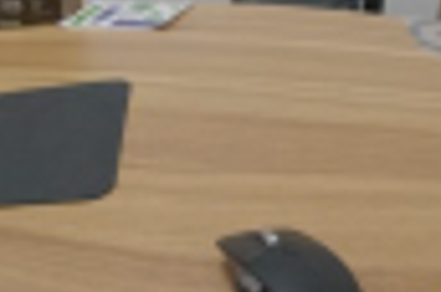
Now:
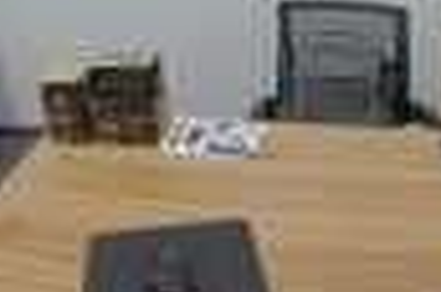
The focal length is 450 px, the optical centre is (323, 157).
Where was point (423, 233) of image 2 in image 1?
[377, 104]
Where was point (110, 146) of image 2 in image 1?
[12, 28]
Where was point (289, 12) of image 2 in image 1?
out of view
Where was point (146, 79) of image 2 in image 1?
out of view
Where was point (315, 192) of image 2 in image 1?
[232, 57]
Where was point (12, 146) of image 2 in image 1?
out of view
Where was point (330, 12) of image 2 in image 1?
out of view
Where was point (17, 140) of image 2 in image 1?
out of view
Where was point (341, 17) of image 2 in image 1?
out of view
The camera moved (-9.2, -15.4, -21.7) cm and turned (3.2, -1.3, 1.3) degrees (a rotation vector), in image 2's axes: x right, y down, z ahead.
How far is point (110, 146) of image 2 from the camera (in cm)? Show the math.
Match in image 1: (12, 28)
Lens distortion: too large to triangulate
Depth ~ 85.9 cm
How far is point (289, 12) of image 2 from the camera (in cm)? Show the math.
Match in image 1: out of view, so can't triangulate
Depth ~ 138.3 cm
